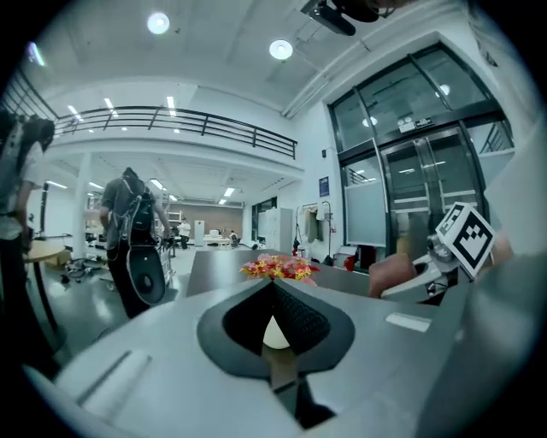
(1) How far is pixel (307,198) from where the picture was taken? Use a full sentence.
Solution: From where the picture was taken, pixel (307,198) is about 346.7 cm away.
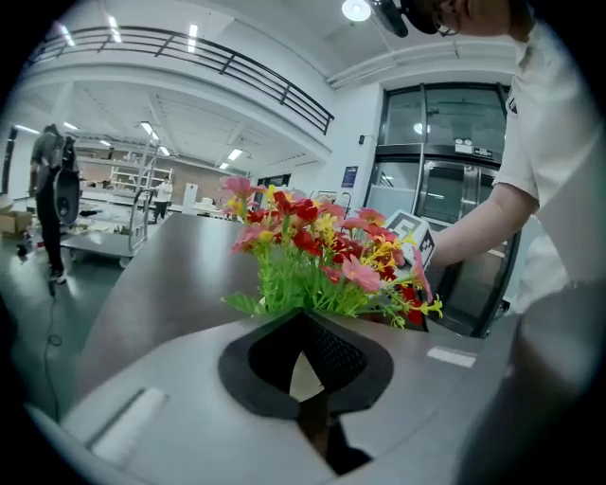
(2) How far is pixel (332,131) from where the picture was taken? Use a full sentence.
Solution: From where the picture was taken, pixel (332,131) is about 313.7 cm away.
